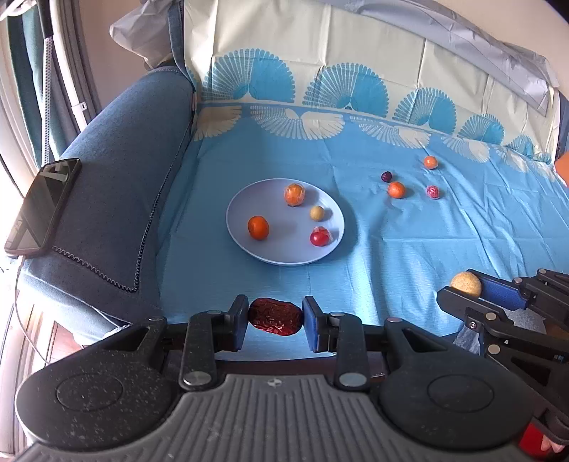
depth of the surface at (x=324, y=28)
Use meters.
0.533 meters from the camera.
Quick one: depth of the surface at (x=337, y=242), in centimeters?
39.3 centimeters or so.
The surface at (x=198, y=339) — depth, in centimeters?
I'd estimate 7.9 centimeters.
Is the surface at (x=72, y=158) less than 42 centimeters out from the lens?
yes
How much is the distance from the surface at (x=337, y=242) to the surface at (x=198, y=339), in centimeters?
roughly 33.5 centimeters
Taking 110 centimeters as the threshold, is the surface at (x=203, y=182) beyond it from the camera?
no
